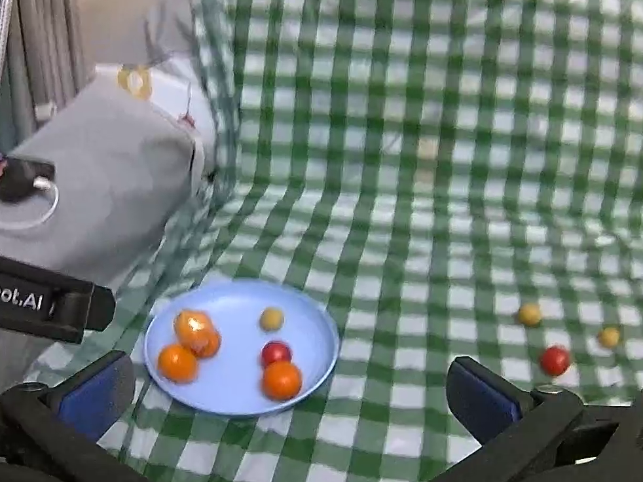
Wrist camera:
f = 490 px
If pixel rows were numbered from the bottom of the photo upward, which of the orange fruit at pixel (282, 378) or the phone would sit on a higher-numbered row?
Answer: the phone
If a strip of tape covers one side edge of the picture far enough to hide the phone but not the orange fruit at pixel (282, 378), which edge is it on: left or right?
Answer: left
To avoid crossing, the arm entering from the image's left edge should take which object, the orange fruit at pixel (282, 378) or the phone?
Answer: the phone
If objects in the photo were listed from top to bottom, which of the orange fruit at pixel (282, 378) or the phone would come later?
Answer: the orange fruit
